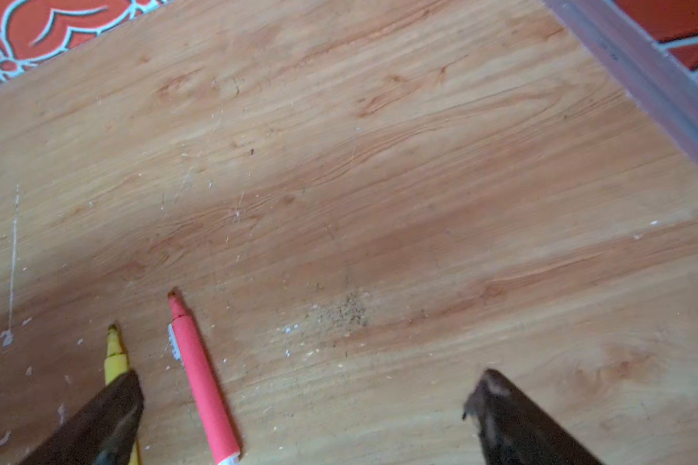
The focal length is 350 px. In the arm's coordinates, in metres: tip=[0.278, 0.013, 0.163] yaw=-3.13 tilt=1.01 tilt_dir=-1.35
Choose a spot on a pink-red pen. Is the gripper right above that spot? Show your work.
Pink-red pen: at (189, 351)
Where the gripper would land: (376, 392)
Error right in the image: about -0.128 m
Error up in the image: about 0.024 m
Image right, in the arm's axes = (cos(yaw), sin(yaw)) = (cos(-3.13), sin(-3.13)) = (-1.000, -0.012)
Image up, in the arm's axes = (-sin(yaw), cos(yaw)) = (0.012, -1.000)
Move = error right * image right + error up * image up = -0.128 * (-1.000, -0.012) + 0.024 * (0.012, -1.000) = (0.128, -0.022) m
Target = tip + move = (0.278, 0.013) + (0.128, -0.022) = (0.406, -0.009) m
Distance to move = sqrt(0.128^2 + (-0.022)^2) = 0.130 m
Lined up (within 0.02 m)? 0.130 >= 0.02, so no
